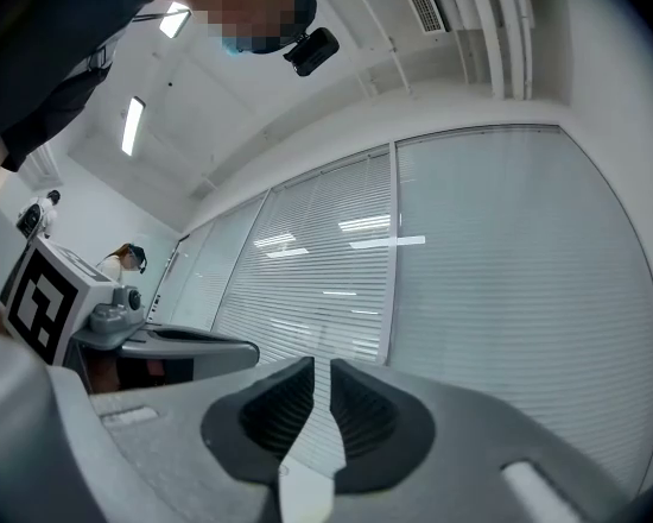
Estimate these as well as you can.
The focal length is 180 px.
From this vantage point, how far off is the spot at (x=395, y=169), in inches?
35 inches
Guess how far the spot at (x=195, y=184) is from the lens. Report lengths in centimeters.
344 centimeters
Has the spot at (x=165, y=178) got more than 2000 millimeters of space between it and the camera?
Yes
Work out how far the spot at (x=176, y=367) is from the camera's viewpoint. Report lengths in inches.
3 inches
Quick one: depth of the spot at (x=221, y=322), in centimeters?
100 centimeters
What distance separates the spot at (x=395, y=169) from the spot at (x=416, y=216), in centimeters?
37 centimeters
